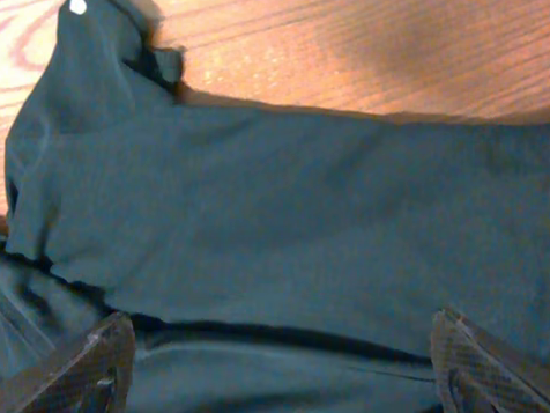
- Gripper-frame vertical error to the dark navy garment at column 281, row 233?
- down: 6.9 cm
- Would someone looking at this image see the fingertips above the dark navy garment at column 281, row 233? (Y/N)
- N
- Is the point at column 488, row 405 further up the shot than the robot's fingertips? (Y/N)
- N
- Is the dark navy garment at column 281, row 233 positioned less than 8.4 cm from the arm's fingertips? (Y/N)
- N
